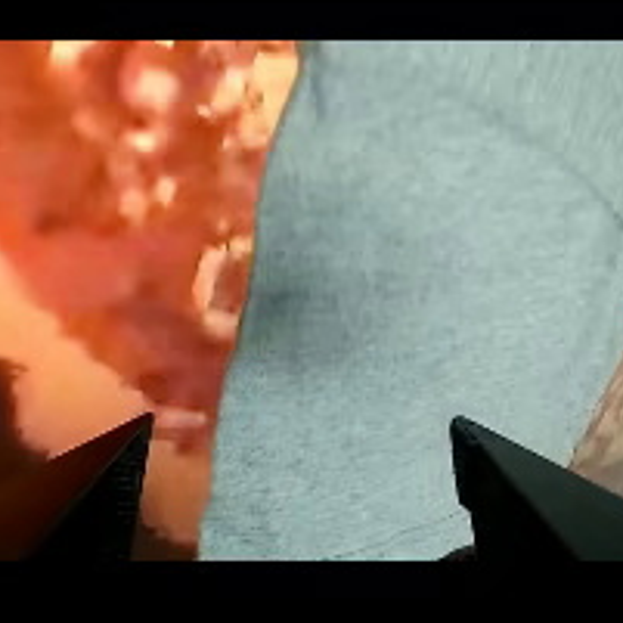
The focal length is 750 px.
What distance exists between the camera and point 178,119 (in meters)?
0.190

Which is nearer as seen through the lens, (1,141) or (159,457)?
(1,141)

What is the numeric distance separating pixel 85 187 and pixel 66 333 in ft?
0.132

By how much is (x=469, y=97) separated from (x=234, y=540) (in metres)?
0.172

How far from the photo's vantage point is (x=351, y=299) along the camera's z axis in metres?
0.247

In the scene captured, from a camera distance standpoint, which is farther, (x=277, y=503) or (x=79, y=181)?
(x=277, y=503)

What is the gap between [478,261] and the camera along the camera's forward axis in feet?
0.900

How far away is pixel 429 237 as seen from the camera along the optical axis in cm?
25.6

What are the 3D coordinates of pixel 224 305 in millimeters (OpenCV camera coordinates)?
(-26, -2, 222)

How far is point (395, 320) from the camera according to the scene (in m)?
0.262

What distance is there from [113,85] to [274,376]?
0.106m

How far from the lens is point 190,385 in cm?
22.8

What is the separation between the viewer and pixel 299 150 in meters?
0.213

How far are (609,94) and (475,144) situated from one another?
0.219 feet

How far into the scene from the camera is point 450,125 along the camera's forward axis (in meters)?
0.241

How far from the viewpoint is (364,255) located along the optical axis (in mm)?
243

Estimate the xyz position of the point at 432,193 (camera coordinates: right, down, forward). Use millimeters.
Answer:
(40, -39, 248)

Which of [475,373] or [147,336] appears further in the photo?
[475,373]

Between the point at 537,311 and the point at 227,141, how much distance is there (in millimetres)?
163

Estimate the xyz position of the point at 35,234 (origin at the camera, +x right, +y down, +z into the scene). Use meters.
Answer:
(-0.068, -0.019, 0.181)

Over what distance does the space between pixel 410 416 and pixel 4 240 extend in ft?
0.546
